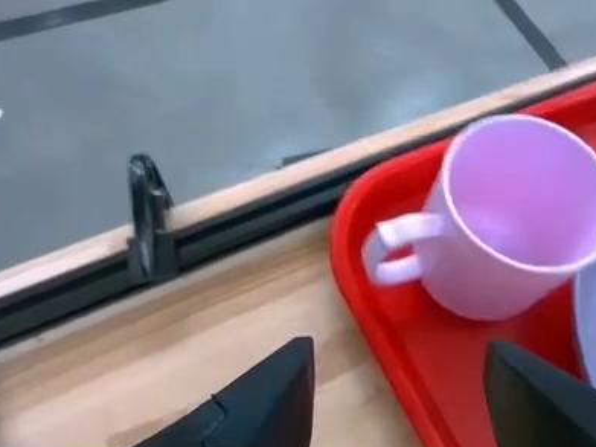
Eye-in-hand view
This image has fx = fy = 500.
**I'd like to know the width of the lavender cup. Measure in inches.**
3.0

**How far is the lavender cup at x=509, y=214 located from the clamp at x=150, y=206 in inches?**
8.3

**Quick question, how long is the lavender cup in inches?**
4.5

**How far away from the viewer does the clamp sit in inches?**
10.7

